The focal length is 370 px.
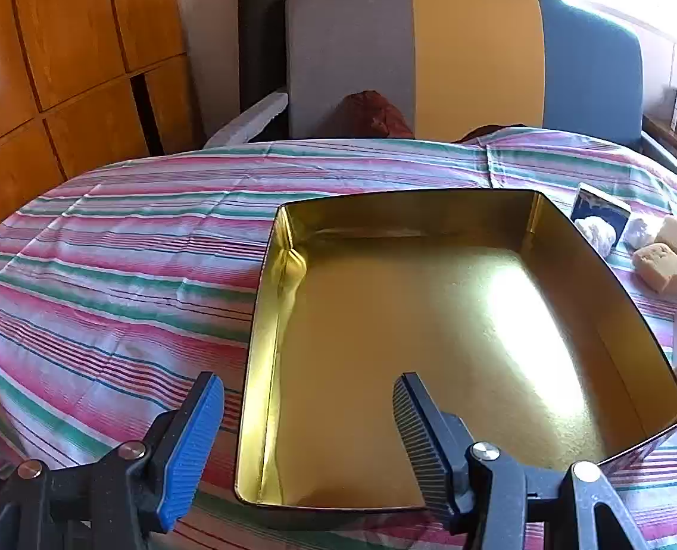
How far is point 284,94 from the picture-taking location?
977mm

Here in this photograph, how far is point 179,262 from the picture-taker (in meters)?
0.36

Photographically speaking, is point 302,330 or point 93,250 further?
point 93,250

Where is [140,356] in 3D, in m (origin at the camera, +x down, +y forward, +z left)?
(0.068, 0.266, 0.163)

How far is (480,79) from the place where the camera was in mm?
843

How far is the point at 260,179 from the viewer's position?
0.49m

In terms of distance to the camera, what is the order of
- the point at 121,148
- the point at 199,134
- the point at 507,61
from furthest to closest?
the point at 199,134
the point at 121,148
the point at 507,61

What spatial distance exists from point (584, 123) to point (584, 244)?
84.8cm

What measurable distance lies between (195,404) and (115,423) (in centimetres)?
18.8

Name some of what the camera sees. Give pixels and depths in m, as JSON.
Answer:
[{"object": "open gold tin", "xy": [435, 342], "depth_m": 0.265}, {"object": "striped tablecloth", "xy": [108, 283], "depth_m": 0.346}]

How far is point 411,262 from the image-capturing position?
0.34m

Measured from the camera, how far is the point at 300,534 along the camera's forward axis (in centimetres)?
16.5

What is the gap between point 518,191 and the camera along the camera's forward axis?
0.33m

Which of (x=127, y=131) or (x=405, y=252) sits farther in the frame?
(x=127, y=131)

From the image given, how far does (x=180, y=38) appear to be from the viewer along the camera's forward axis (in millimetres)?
1102

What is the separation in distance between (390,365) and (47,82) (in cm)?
100.3

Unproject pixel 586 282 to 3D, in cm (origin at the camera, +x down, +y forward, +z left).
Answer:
(0.5, 26.1, -21.2)

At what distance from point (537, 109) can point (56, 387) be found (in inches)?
45.23
